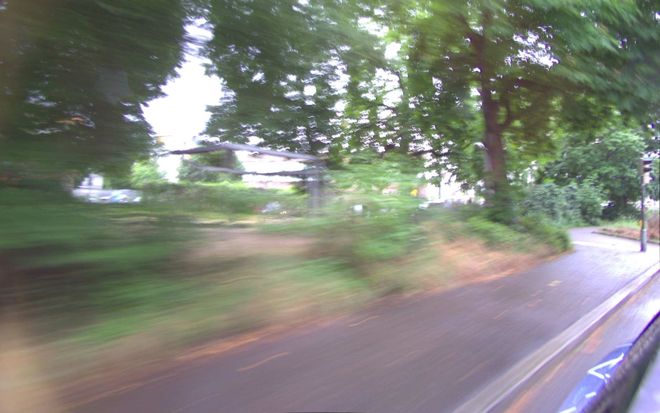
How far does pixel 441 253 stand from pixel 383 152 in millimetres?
19428

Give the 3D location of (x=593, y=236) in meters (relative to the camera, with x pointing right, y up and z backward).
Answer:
(12.34, -1.53, -15.74)

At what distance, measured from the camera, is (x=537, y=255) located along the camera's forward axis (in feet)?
29.4

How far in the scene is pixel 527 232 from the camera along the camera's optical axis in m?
10.4

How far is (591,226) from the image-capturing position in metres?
19.8

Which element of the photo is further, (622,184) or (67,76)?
(622,184)

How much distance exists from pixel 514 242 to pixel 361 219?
6.35 meters

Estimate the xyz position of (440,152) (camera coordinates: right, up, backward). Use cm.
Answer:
(774, 324, -2289)

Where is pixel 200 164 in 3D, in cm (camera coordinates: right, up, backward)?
(-535, 156, -1464)

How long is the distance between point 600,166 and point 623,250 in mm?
15205

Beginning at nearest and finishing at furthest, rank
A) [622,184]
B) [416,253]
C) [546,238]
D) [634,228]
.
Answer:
[416,253]
[546,238]
[634,228]
[622,184]

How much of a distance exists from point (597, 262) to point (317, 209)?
8.18m

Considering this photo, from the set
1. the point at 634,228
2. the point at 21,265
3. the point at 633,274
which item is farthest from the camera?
the point at 634,228

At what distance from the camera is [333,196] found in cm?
564

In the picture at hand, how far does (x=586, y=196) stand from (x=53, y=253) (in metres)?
26.2

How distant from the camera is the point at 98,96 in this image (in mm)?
3290

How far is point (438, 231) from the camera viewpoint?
7488mm

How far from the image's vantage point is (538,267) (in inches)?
310

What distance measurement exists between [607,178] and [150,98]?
28.0 meters

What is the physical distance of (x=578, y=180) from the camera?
24167 mm

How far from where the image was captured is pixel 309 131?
15.7m

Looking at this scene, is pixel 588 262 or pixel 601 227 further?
pixel 601 227

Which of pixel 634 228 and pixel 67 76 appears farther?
pixel 634 228
